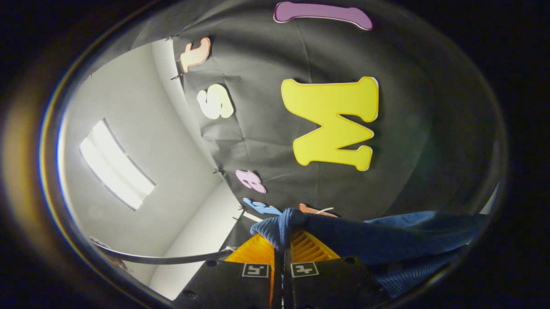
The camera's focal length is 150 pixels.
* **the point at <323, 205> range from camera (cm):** 63.8
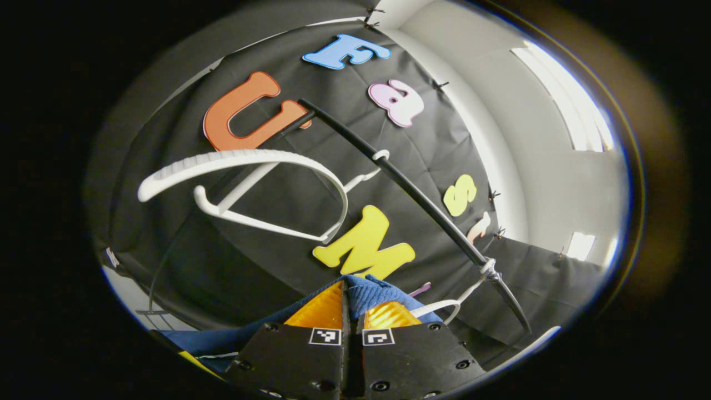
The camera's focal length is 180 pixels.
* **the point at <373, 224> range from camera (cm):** 54.8
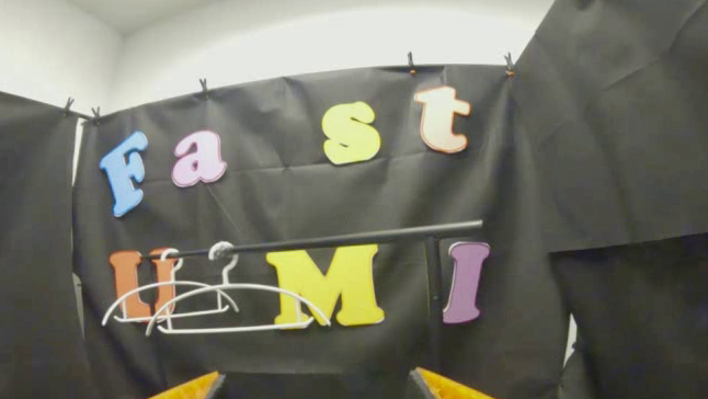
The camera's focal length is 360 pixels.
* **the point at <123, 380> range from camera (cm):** 91.3
